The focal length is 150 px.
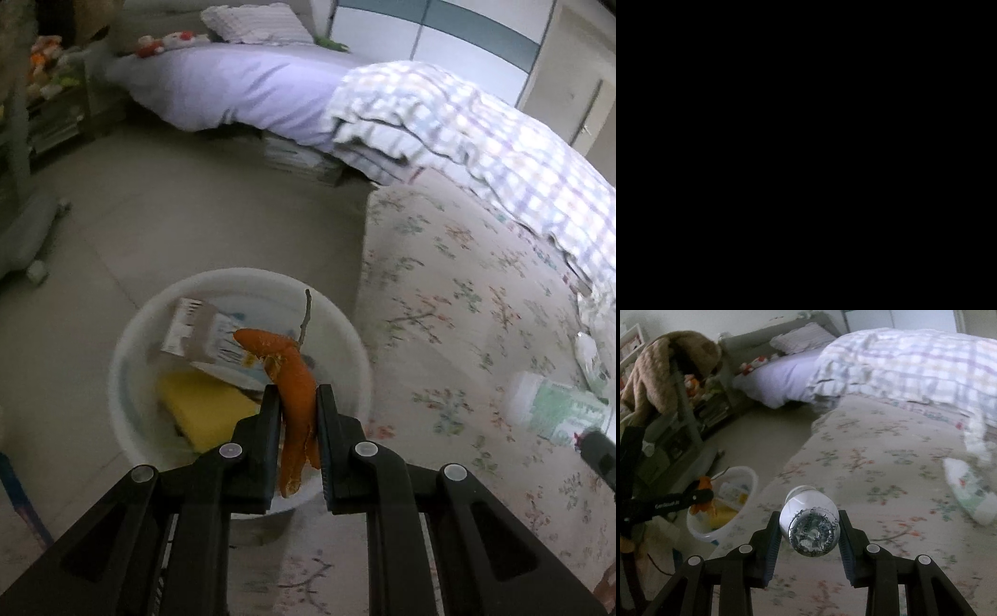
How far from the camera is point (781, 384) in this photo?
822 millimetres

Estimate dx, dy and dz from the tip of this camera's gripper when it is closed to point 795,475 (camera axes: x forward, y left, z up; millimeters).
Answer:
(145, 24, 25)

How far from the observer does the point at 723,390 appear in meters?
1.276

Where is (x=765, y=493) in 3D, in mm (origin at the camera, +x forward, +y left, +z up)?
(260, 69, -40)

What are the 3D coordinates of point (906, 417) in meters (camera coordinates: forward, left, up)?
(0.300, -0.200, 0.105)

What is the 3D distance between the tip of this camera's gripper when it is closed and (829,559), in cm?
7.4

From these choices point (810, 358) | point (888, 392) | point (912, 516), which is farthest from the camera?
point (810, 358)

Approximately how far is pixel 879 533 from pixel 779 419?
1143 millimetres

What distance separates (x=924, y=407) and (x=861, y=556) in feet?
1.193

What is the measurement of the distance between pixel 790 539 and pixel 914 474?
0.663ft

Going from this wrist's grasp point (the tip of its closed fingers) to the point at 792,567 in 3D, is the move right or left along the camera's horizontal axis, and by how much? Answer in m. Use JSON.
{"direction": "left", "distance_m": 0.021}

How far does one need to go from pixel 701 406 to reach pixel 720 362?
1.424ft

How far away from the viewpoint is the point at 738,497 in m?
0.351

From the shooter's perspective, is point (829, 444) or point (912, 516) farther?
point (829, 444)

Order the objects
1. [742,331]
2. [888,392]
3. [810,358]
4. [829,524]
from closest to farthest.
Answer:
[829,524], [888,392], [810,358], [742,331]

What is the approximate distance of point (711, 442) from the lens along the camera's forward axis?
1.281 metres

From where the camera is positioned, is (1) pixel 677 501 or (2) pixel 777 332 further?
(2) pixel 777 332

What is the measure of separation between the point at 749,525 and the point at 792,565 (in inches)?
3.51

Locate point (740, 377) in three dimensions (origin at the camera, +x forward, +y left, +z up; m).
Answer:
(1.167, 0.566, 0.736)

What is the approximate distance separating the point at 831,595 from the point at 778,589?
5.8 centimetres

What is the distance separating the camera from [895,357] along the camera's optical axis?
0.306m

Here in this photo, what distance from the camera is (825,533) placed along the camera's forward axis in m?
0.087

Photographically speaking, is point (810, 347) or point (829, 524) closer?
point (829, 524)

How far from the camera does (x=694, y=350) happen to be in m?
0.583

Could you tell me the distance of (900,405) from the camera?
0.329 meters

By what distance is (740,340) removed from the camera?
1.138 metres

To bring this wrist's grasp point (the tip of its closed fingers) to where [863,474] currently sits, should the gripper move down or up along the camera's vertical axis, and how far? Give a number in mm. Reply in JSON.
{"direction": "up", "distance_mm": 28}
